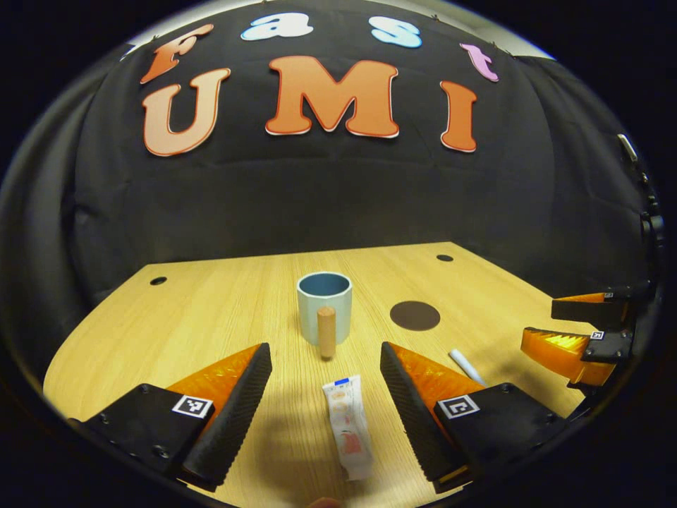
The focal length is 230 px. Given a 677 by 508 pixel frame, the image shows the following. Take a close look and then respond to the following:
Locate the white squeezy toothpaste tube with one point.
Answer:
(348, 426)

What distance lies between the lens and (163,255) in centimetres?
67.7

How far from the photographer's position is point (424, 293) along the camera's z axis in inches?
20.97

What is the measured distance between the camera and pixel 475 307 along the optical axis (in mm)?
457

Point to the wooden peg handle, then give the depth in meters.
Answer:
(327,332), 0.299 meters

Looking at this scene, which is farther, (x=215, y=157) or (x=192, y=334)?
(x=215, y=157)

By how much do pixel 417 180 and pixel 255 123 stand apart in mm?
548

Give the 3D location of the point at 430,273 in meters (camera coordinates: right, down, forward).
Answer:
(0.274, 0.064, 0.629)

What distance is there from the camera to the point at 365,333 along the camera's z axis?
406 millimetres

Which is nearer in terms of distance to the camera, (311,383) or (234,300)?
(311,383)

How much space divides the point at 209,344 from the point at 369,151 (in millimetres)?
707

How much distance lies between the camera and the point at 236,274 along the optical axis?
0.638 metres

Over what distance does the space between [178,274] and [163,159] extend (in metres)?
0.450

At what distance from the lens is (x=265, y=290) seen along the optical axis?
1.834 feet

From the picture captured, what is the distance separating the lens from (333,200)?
687 mm

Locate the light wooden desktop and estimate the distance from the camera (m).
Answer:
(215, 317), 0.440 m

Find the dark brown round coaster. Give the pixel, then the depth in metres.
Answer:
(415, 315), 0.449 metres

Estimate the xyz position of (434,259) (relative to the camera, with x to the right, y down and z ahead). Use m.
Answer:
(0.322, 0.022, 0.711)

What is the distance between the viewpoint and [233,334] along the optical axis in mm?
397

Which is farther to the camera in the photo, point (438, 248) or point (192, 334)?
point (438, 248)

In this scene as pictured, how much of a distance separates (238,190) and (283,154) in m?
0.187
